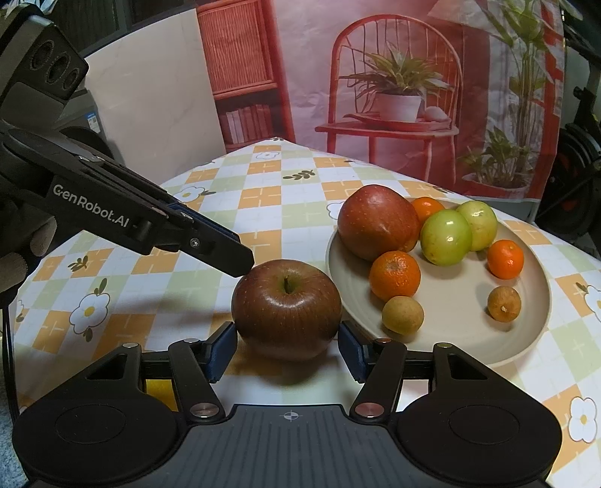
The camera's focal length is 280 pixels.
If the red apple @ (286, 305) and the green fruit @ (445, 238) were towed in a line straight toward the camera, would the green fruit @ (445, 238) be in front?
No.
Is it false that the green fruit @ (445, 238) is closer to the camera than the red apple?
Yes.
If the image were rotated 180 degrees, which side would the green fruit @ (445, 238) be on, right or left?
Left.
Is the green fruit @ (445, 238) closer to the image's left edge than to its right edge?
No.
